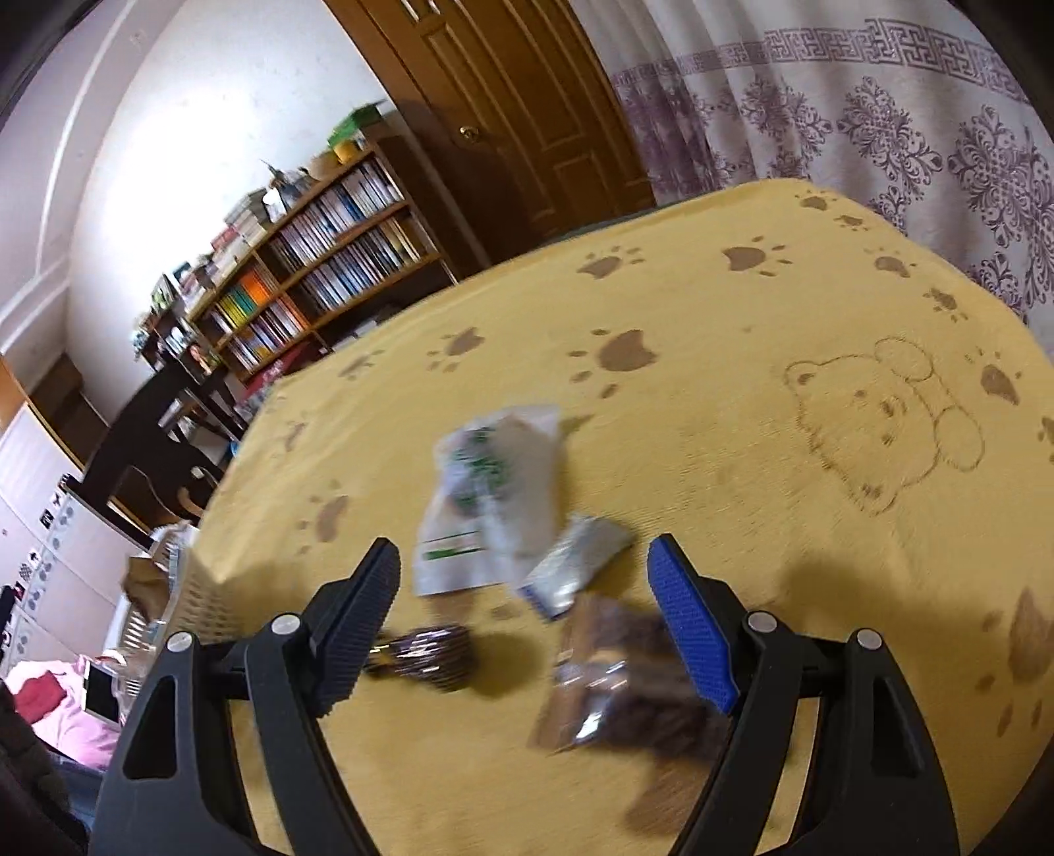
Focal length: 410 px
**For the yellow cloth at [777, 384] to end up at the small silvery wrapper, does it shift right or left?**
left

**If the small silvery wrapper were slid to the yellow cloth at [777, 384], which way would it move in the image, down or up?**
up

